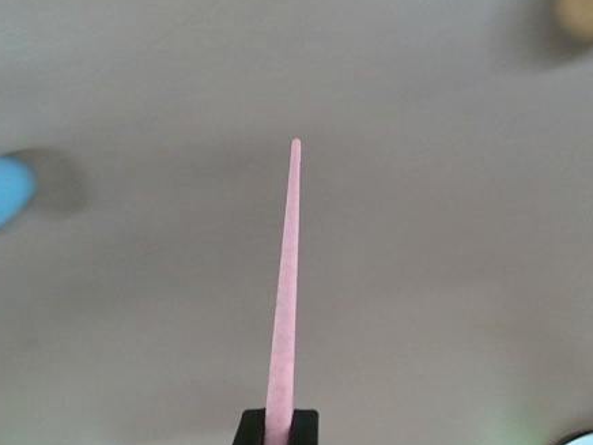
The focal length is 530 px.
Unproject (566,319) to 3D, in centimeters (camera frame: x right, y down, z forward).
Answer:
(30.3, 10.8, 57.4)

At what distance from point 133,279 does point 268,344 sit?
174 millimetres

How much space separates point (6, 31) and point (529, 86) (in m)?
0.513

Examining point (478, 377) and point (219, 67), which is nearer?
point (219, 67)

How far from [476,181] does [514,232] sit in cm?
7.1

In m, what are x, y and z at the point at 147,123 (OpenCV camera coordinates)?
(-0.152, -0.101, 0.548)

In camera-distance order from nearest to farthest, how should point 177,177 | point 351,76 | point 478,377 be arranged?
point 351,76
point 177,177
point 478,377

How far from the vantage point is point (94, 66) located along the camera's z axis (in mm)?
534

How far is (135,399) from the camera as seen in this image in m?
0.666

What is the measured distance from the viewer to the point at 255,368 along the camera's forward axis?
634 mm

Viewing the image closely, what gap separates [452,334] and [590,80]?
0.978 feet

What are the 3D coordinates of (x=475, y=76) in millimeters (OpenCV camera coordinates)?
(171, -139, 503)

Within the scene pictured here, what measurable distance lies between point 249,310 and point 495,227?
0.288 meters

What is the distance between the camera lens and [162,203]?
575 mm

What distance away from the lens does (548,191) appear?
20.88 inches

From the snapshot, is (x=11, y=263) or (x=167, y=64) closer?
(x=167, y=64)

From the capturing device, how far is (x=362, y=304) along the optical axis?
592 millimetres

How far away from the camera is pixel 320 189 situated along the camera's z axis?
21.79 inches

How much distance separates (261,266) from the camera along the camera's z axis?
0.588 m

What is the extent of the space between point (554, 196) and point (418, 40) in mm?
211

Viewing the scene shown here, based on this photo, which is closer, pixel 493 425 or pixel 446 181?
pixel 446 181

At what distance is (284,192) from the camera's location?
0.558 m

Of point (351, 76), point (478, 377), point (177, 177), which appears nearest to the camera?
point (351, 76)
